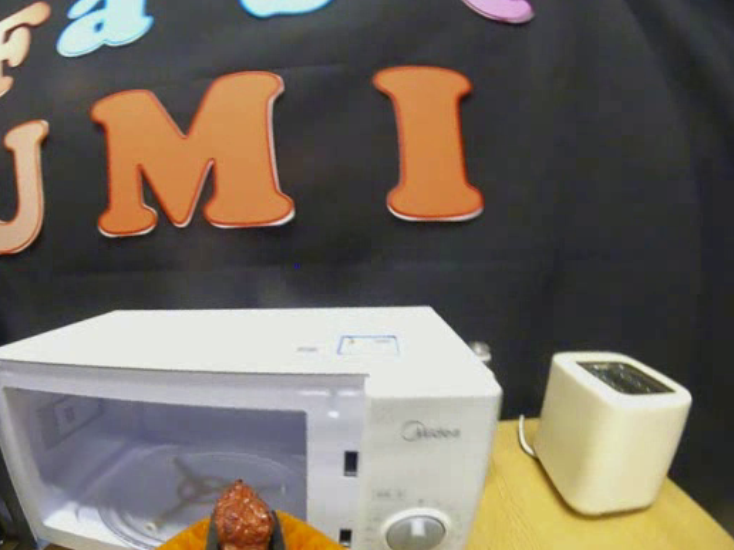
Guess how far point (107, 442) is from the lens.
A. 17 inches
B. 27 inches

A

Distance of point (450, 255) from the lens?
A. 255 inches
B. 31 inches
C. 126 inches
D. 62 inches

B

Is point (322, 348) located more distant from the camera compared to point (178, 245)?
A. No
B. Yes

A

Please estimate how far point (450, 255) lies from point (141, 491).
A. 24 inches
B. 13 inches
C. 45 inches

A

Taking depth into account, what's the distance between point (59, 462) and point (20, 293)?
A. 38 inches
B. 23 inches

B

